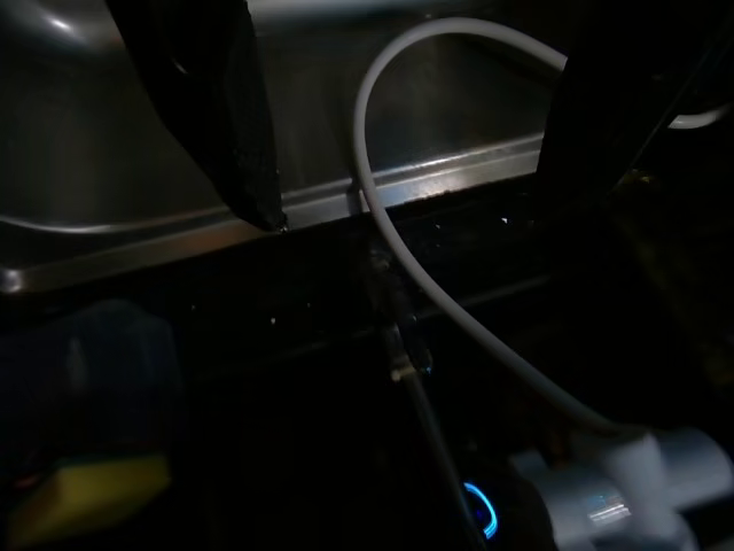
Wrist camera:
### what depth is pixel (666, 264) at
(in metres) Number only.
0.422

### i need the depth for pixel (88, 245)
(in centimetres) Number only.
33.1

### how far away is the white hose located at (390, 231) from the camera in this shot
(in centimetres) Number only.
34.0

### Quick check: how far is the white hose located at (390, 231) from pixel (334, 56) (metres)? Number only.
0.157

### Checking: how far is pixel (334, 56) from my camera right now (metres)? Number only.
0.372

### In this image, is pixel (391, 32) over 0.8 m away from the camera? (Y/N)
N.

